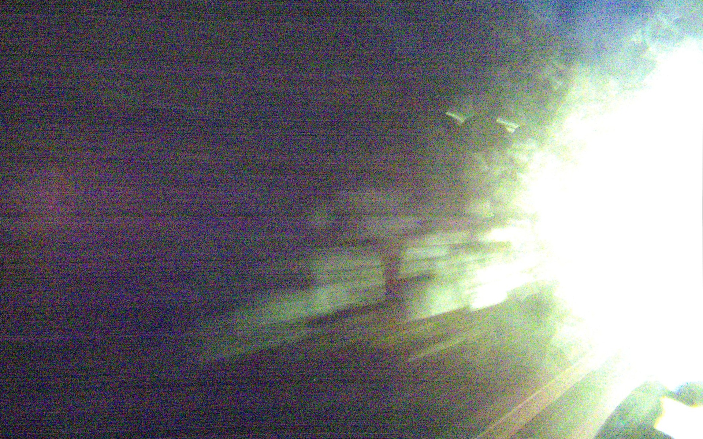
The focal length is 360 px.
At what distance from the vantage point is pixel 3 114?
2.32 meters

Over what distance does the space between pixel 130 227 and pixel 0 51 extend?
1.40 m

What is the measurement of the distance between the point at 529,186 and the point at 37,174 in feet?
24.7

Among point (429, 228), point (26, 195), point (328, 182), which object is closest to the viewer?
point (26, 195)

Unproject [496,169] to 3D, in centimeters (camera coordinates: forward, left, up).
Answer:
(668, -275, 81)

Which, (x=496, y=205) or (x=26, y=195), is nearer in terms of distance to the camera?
(x=26, y=195)

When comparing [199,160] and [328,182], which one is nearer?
[199,160]

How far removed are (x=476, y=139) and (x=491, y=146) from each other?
46cm

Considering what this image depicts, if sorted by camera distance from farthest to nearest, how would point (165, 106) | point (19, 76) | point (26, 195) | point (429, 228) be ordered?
point (429, 228) → point (165, 106) → point (19, 76) → point (26, 195)

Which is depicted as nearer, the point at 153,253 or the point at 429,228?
the point at 153,253

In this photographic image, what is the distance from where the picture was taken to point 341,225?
3.91m

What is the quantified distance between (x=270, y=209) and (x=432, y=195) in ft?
8.22

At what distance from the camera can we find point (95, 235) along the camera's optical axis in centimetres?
264

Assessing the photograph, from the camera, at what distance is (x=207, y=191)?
3045 mm

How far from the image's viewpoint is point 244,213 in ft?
10.5

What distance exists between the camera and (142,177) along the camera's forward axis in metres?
2.73

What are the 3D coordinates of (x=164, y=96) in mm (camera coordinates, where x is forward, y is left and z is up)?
(3094, 1556, 977)

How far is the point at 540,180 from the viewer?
7.56 metres

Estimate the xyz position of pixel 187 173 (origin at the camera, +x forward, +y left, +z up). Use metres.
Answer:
(2.97, 1.31, 0.33)

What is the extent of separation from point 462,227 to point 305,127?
9.51ft

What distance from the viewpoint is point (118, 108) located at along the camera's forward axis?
2.75 meters

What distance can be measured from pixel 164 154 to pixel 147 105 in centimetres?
39

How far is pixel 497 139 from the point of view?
698cm
